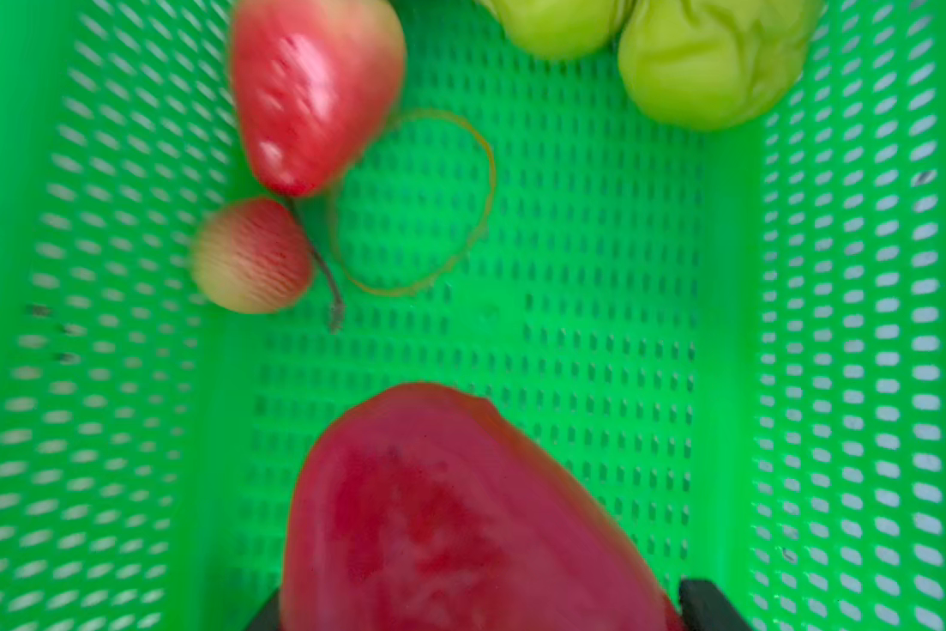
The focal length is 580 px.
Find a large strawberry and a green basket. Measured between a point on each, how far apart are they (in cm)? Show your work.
Large strawberry: pixel (319, 48), depth ≈ 19.0 cm
Green basket: pixel (748, 312), depth ≈ 22.2 cm
Offset in the image plane ≈ 17.6 cm
Depth offset = 22.2 - 19.0 = 3.2 cm
Straight-line distance = sqrt(offset in the image plane^2 + depth offset^2) = sqrt(17.6^2 + 3.2^2) = 17.9 cm
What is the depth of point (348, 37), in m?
0.191
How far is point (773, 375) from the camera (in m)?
0.209
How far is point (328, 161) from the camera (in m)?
0.206
